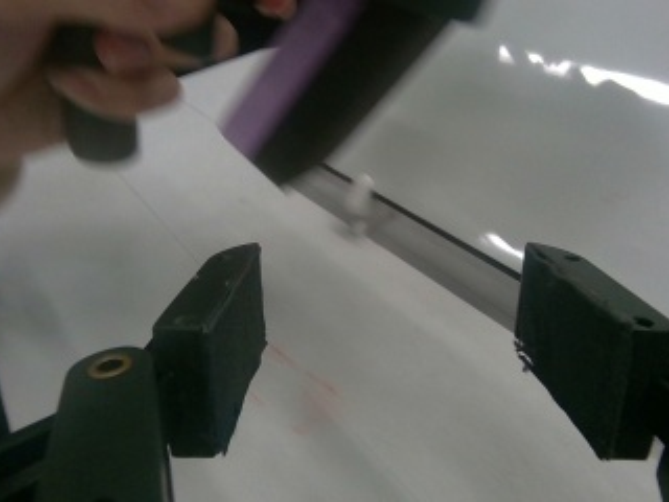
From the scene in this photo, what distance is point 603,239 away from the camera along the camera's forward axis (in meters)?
0.174

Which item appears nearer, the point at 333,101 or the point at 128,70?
the point at 333,101

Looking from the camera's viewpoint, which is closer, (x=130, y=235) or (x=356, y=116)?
(x=356, y=116)

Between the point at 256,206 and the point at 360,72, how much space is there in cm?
19.7

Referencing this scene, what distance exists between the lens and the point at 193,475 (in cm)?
17.5

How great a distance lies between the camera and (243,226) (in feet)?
0.937

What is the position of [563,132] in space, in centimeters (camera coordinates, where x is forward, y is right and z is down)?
(18.8, 9.7, -5.0)

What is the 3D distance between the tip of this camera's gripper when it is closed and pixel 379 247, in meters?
0.147

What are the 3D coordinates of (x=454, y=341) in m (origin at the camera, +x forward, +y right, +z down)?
(0.207, 0.055, 0.042)

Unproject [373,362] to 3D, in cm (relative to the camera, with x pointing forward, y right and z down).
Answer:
(20.3, 1.8, 5.0)

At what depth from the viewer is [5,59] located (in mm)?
133

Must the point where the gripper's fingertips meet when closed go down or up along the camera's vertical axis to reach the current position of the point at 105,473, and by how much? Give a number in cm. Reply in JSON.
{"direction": "down", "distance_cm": 1.8}

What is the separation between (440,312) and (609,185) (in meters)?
0.092

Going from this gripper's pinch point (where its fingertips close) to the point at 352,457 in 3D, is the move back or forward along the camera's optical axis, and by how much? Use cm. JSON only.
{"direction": "forward", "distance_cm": 6.1}

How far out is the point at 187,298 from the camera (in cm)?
7.9

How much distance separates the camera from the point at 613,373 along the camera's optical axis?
0.070m

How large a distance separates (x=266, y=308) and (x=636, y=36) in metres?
0.200

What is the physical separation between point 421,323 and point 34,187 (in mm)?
305

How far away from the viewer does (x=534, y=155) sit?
0.195 m

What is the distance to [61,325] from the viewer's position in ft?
0.785

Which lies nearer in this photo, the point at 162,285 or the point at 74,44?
the point at 74,44

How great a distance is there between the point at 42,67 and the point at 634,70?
212 mm

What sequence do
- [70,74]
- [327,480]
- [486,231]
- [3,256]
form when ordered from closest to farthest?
[70,74] < [327,480] < [486,231] < [3,256]

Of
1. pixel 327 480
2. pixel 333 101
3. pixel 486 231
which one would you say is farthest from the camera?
pixel 486 231

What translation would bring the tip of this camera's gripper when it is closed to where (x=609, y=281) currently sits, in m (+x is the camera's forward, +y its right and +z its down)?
(-0.030, 0.038, -0.001)

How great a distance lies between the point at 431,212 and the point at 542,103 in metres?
0.069

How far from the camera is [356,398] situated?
0.191 m
